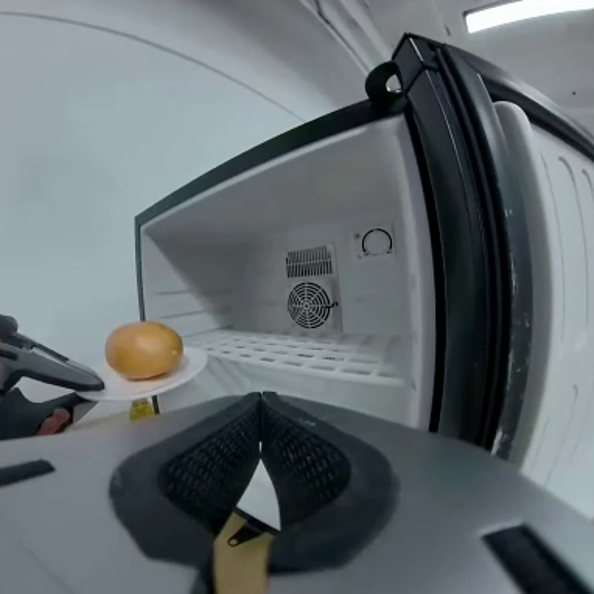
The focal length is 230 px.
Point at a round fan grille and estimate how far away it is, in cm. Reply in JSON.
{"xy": [307, 288], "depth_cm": 39.5}
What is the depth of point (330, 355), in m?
0.26
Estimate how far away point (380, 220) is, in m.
0.32
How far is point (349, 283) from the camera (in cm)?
35.3
